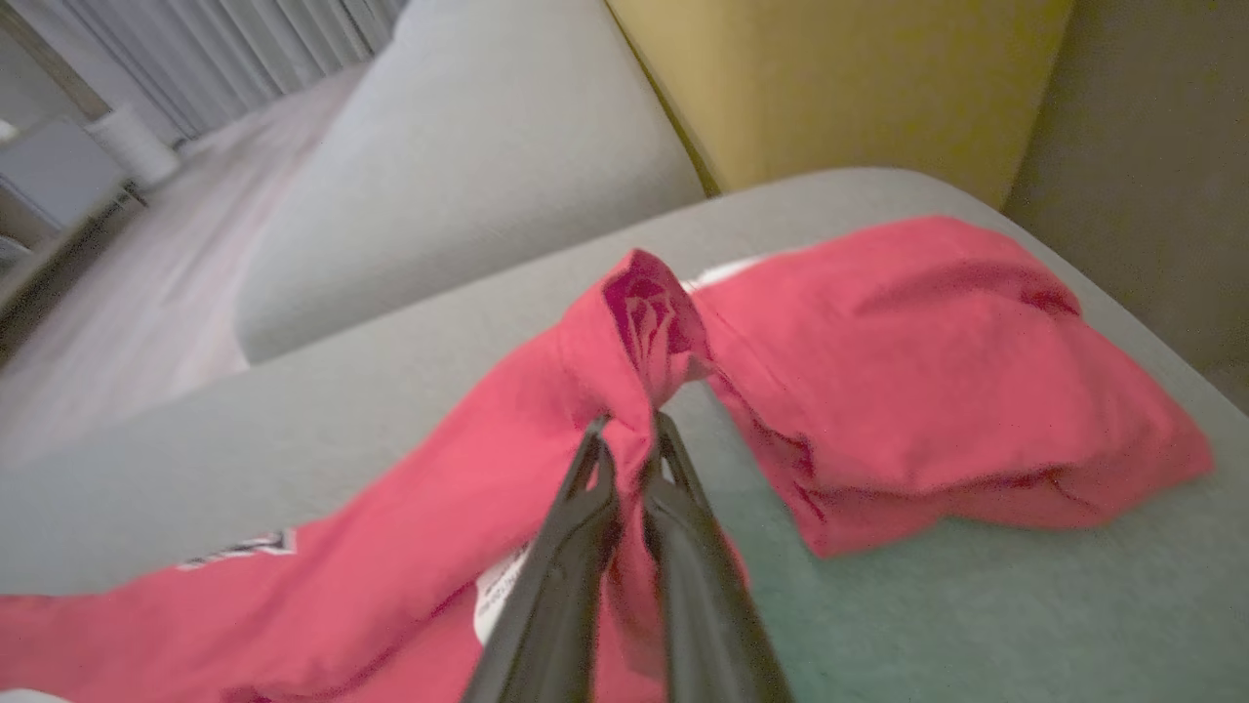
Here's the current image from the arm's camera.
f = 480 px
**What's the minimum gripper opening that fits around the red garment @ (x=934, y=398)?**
roughly 15.0 cm

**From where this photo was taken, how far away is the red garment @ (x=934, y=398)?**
roughly 16.4 cm

